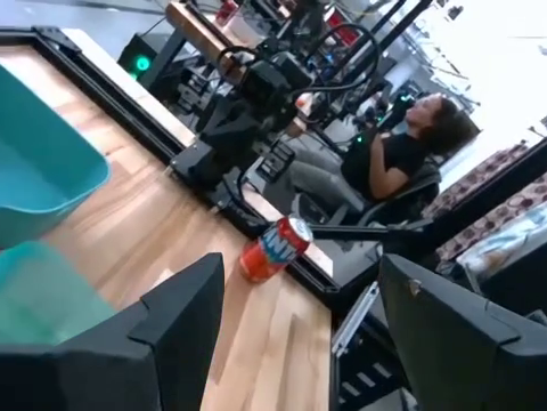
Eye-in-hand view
The estimated depth of the spot at pixel (427, 291) from the camera is 0.080 m.
The z-distance from the camera to the spot at pixel (280, 264) is 0.586 m.
The z-distance from the camera to the spot at pixel (90, 305) is 0.329 m.
From where the picture was taken, the spot at pixel (106, 306) is about 0.325 m away.
Going straight from the spot at pixel (43, 289) to the spot at pixel (344, 308) covers 0.539 m.
In camera coordinates, the spot at pixel (145, 61) has a depth of 2.056 m.
